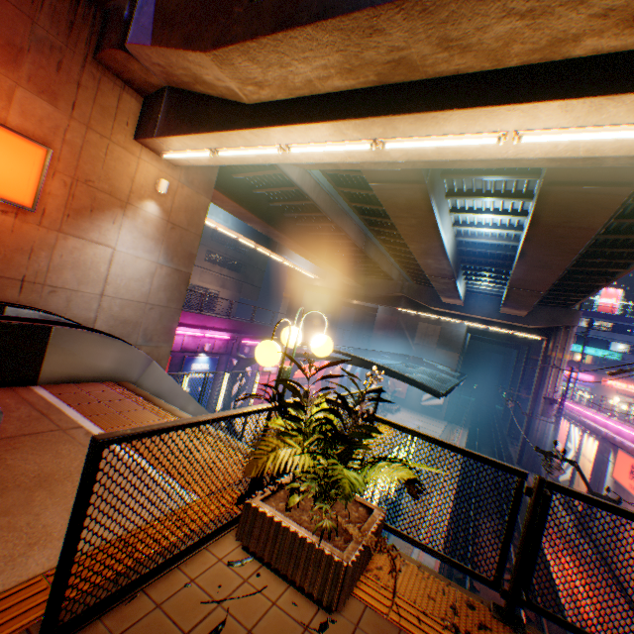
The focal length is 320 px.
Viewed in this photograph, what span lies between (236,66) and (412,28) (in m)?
3.62

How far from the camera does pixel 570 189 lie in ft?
30.0

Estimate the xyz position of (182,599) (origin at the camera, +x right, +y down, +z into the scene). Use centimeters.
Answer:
(-95, 201, 225)

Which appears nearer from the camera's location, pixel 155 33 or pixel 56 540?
pixel 56 540

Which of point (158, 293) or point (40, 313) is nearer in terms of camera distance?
point (40, 313)

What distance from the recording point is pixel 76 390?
5398 mm

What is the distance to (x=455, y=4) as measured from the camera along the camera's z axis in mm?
4324

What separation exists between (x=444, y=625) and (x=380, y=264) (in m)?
30.6

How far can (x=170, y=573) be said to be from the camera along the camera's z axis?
8.00 ft

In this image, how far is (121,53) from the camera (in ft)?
27.3

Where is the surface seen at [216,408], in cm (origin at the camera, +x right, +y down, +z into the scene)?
(-501, 457, 1580)

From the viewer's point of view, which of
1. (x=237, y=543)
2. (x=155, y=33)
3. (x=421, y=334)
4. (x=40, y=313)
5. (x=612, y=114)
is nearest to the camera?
(x=237, y=543)

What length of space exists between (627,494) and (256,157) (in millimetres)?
22490

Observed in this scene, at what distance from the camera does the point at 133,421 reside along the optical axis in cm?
480

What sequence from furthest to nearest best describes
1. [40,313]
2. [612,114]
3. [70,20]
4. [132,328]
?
[132,328], [70,20], [40,313], [612,114]

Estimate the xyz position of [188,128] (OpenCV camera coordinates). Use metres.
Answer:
(-3.48, -5.12, 8.60)

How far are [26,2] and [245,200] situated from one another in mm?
11944

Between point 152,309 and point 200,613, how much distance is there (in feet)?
35.7

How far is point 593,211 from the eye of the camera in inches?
391

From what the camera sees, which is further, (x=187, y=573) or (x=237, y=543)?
(x=237, y=543)

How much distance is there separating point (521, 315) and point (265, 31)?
32.6 metres

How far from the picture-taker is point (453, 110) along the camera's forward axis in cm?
536

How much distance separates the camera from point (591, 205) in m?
9.63
